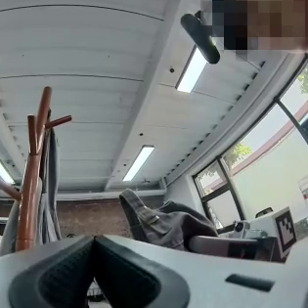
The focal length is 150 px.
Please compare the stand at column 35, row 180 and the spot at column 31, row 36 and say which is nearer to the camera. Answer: the stand at column 35, row 180
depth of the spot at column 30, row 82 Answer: roughly 114cm
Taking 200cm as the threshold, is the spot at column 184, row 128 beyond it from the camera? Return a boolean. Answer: true
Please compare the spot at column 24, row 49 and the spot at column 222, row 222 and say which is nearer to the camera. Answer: the spot at column 24, row 49
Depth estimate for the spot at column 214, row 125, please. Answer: roughly 306cm
